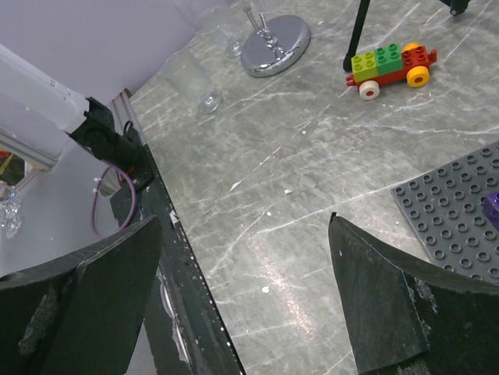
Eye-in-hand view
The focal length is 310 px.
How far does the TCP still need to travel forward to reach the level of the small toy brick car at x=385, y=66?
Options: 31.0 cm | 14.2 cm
31.0 cm
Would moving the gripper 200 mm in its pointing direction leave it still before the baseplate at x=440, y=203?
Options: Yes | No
No
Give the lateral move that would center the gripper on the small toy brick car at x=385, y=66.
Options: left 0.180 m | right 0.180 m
right 0.180 m
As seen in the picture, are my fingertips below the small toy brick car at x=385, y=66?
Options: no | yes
yes
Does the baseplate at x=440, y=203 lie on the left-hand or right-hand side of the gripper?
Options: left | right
right
